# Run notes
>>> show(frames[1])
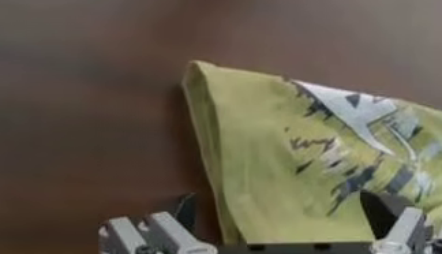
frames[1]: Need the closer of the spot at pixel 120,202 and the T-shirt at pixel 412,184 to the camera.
The spot at pixel 120,202.

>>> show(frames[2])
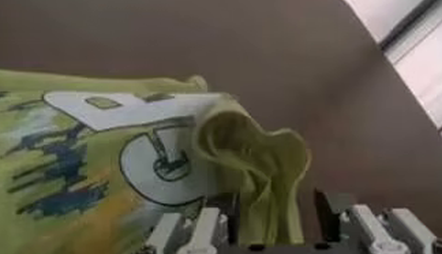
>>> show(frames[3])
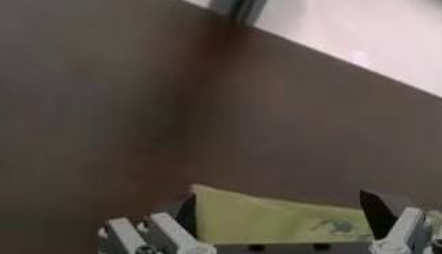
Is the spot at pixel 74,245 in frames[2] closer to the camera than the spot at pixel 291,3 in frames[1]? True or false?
True.

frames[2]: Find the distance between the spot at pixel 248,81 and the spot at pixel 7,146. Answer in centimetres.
24.2cm.

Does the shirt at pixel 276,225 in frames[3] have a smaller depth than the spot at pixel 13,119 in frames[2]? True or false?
False.

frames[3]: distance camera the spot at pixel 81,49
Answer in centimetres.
43.2cm.

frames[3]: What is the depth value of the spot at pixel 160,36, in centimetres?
51.0cm.

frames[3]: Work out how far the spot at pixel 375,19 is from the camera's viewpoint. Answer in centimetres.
87.5cm.

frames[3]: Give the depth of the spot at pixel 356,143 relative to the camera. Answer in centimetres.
51.8cm.

